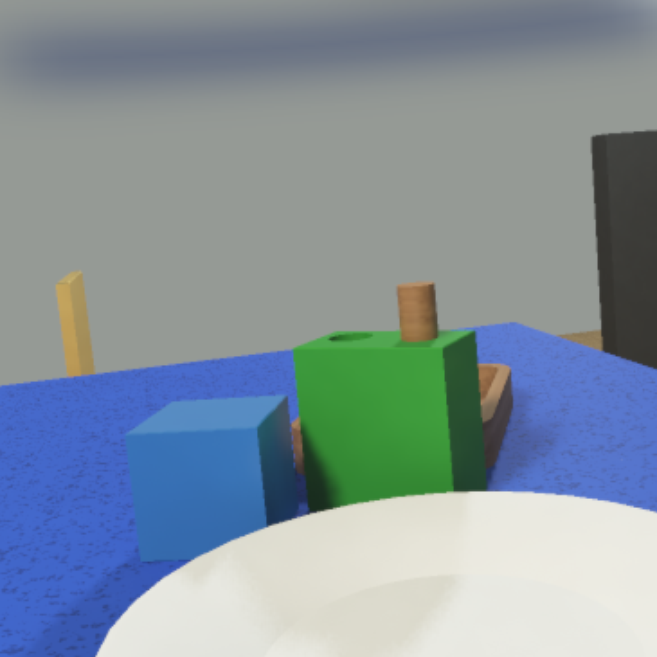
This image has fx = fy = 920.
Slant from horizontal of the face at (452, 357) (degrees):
90 deg
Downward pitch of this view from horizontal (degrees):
9 deg
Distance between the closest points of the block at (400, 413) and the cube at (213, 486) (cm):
0.5 centimetres
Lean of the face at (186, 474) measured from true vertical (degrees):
0 deg
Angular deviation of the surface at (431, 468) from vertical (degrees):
0 deg
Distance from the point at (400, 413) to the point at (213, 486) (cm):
7.8 centimetres
